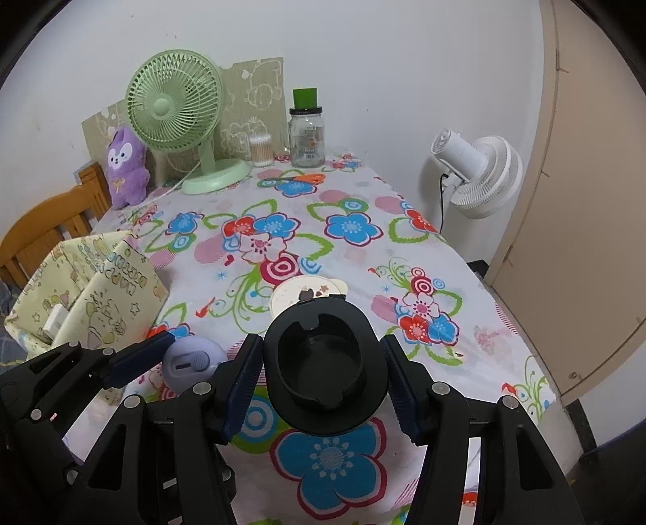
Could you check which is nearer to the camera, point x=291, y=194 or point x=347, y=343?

Point x=347, y=343

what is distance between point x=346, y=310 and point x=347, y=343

0.6 inches

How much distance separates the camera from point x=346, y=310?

4.6 inches

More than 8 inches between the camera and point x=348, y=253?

Yes

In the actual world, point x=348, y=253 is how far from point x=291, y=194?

7.6 inches

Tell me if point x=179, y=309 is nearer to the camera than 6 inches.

No

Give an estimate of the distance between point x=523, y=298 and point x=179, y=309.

55.0 inches

